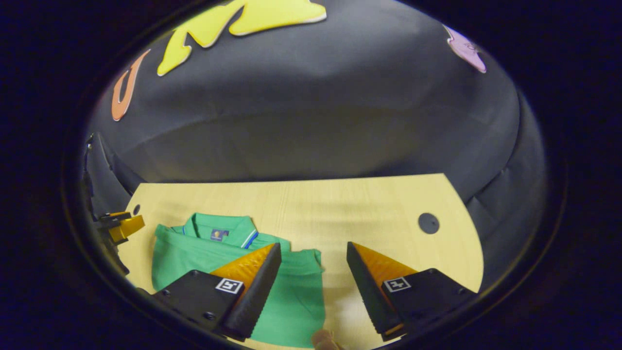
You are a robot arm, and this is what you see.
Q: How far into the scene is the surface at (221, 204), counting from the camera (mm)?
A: The surface at (221, 204) has a depth from the camera of 307 millimetres.
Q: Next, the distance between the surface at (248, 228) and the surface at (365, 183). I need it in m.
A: Measured in 3D, the distance from the surface at (248, 228) to the surface at (365, 183) is 0.264 metres.
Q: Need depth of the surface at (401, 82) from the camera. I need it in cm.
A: The z-distance from the camera to the surface at (401, 82) is 17.6 centimetres.
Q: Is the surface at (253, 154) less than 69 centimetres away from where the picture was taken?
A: Yes.
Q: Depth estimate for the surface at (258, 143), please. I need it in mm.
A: The z-distance from the camera to the surface at (258, 143) is 281 millimetres.
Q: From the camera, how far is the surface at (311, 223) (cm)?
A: The camera is separated from the surface at (311, 223) by 26.8 centimetres.
